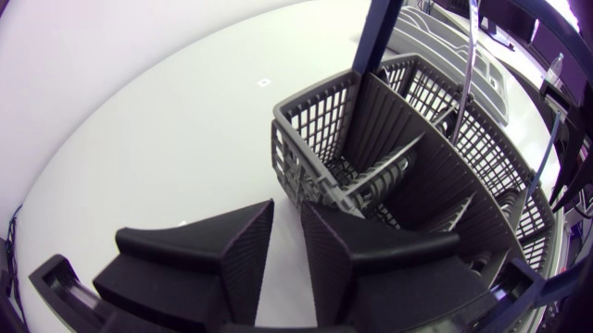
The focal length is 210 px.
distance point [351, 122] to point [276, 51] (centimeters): 26.8
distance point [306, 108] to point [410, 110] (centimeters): 6.4
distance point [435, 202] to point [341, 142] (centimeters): 9.6
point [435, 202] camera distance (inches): 4.5
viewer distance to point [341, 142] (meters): 0.182
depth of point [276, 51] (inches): 14.3
